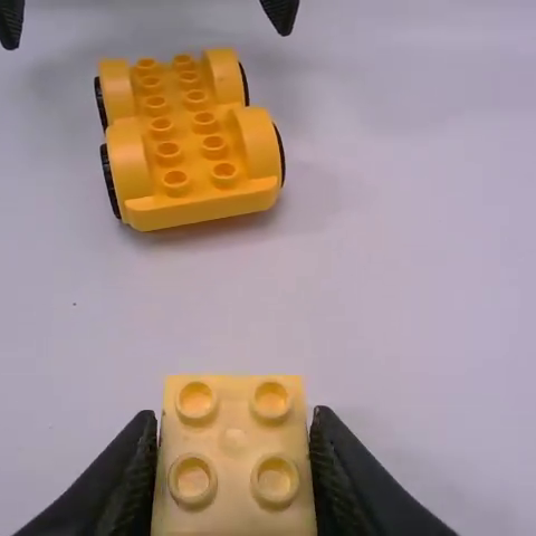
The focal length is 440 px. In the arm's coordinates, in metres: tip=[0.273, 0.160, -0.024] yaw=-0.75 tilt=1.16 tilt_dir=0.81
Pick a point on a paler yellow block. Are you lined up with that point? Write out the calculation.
Paler yellow block: at (233, 477)
Going straight down, the gripper lands at: (236, 433)
Error right in the picture ≈ -0.002 m
Error up in the picture ≈ -0.010 m
Picture right, in the arm's axes = (cos(yaw), sin(yaw)) = (cos(-0.75), sin(-0.75)) = (0.732, -0.682)
Picture up, in the arm's axes = (-sin(yaw), cos(yaw)) = (0.682, 0.732)
Move = error right × picture right + error up × picture up = -0.002 × (0.732, -0.682) + (-0.010) × (0.682, 0.732) = (-0.008, -0.006) m
New position = tip + move = (0.273, 0.160) + (-0.008, -0.006) = (0.265, 0.154) m
Distance to move = √((-0.008)² + (-0.006)²) = 0.010 m
Lined up (within 0.02 m)? 0.010 < 0.02, so yes
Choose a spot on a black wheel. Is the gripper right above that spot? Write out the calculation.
Black wheel: at (104, 147)
Going straight down, the gripper lands at: (236, 433)
Error right in the picture ≈ -0.043 m
Error up in the picture ≈ 0.091 m
Picture right, in the arm's axes = (cos(yaw), sin(yaw)) = (cos(-0.75), sin(-0.75)) = (0.732, -0.682)
Picture up, in the arm's axes = (-sin(yaw), cos(yaw)) = (0.682, 0.732)
Move = error right × picture right + error up × picture up = -0.043 × (0.732, -0.682) + 0.091 × (0.682, 0.732) = (0.031, 0.096) m
New position = tip + move = (0.273, 0.160) + (0.031, 0.096) = (0.304, 0.256) m
Distance to move = √(0.031² + 0.096²) = 0.101 m
Lined up (within 0.02 m)? 0.101 ≥ 0.02, so no
